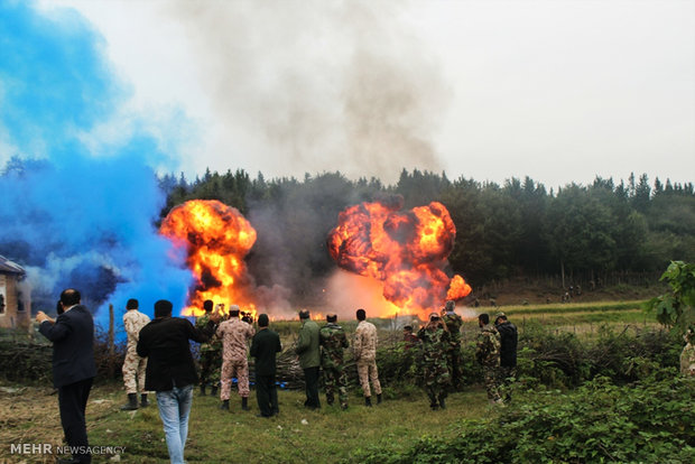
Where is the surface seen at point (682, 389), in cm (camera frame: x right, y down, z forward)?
(482, 227, 733)

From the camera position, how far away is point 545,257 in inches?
2495

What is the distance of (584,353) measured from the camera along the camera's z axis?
14.2 m

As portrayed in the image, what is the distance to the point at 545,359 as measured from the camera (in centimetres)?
1405

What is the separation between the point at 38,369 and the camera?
1427 centimetres

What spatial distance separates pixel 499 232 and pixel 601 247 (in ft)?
36.4

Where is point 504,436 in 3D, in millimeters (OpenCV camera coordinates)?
(2138, 2777, 6910)

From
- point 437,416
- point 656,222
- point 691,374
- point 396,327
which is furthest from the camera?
point 656,222

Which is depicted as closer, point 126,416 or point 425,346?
point 126,416

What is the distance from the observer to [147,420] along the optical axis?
9156 millimetres

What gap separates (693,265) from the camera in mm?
7656

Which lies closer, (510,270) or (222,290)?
(222,290)

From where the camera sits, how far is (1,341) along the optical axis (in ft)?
48.3

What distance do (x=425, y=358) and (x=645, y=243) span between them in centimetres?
5706

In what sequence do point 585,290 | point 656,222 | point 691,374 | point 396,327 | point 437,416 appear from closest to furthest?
point 691,374
point 437,416
point 396,327
point 585,290
point 656,222

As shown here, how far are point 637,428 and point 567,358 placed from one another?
8114mm

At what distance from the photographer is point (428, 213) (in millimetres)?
32719

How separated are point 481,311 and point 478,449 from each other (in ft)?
105

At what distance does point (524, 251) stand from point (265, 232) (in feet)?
116

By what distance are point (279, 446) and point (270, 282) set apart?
35987 millimetres

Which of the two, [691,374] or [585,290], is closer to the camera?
[691,374]

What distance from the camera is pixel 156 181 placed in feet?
91.5

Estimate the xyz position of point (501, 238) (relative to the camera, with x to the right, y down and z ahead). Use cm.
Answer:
(1832, 73, 6053)
